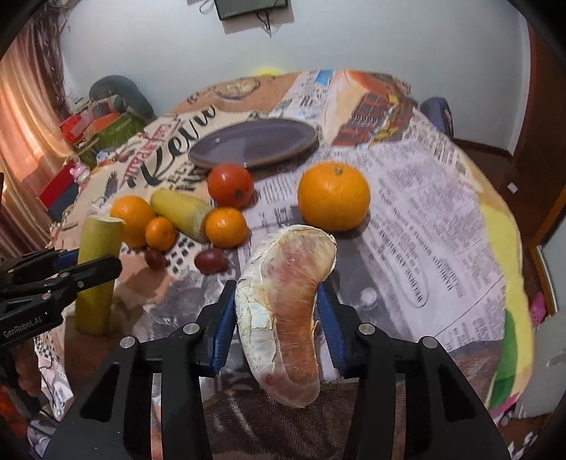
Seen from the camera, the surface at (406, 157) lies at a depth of 23.9 centimetres.
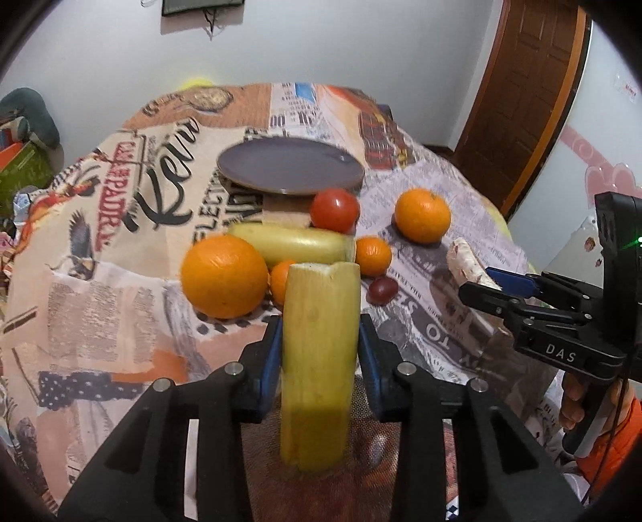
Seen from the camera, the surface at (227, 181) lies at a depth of 27.8 centimetres.
